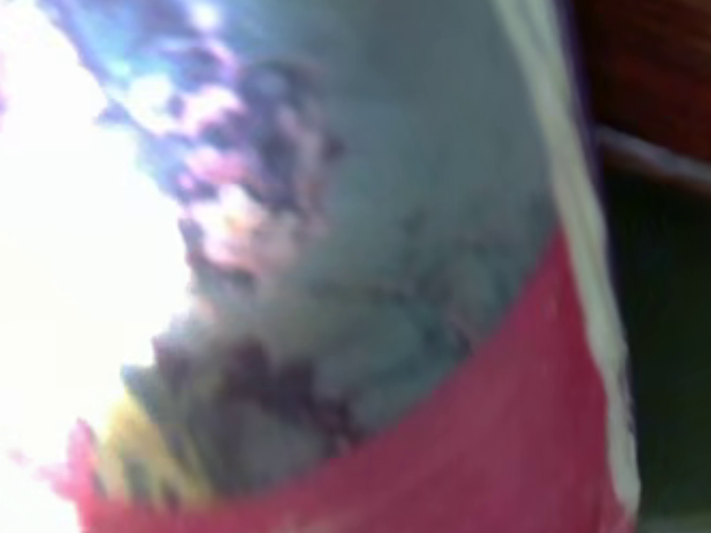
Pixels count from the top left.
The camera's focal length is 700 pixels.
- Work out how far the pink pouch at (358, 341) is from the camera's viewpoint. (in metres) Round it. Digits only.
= 0.05
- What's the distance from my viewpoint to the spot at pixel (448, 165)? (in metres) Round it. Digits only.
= 0.05
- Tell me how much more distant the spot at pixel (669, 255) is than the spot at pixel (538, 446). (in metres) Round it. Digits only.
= 0.04
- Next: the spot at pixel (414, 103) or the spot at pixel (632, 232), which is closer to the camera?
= spot at pixel (414, 103)
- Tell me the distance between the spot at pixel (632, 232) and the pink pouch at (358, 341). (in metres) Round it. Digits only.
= 0.06
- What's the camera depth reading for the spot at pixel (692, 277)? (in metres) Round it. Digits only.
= 0.10
